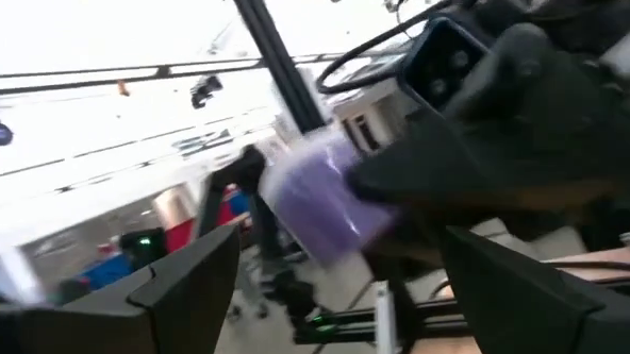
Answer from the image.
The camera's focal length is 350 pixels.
### Range to the adapter located at column 312, row 208? Answer in metres. Reply in plain English.
Looks like 0.12 m.

### Range to the spot at pixel column 86, row 133? Answer in metres. Reply in plain English.
Looks like 3.74 m.

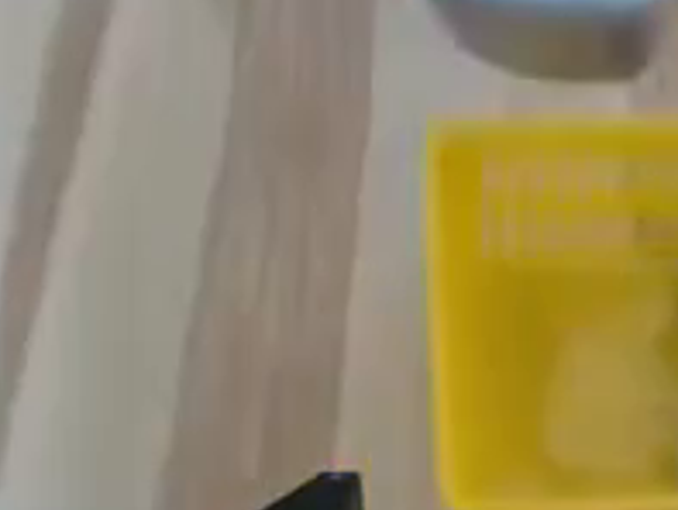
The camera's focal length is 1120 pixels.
### Range to the spot at pixel column 624, row 101? Answer in metres. Reply in plain English.
Looks like 0.38 m.

### Range to the spot at pixel column 215, row 373? Answer in metres. Reply in plain English.
Looks like 0.33 m.

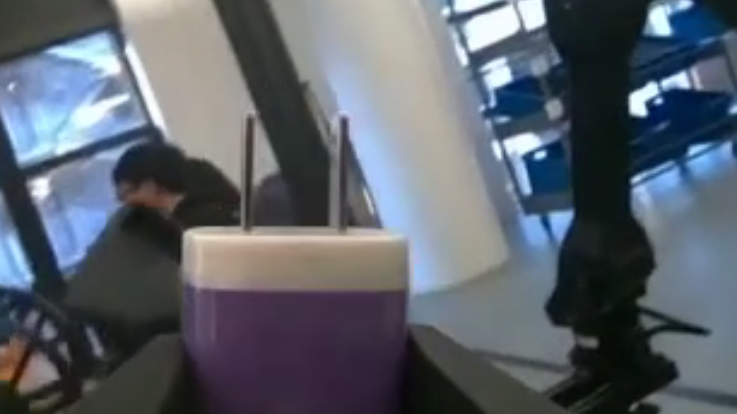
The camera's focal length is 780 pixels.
### Range to the small purple plug adapter located at column 292, row 304? Answer in metres. Reply in plain English.
Looks like 0.10 m.

### Range to the spot at pixel column 555, row 210? Answer in metres. Reply in plain English.
Looks like 4.73 m.

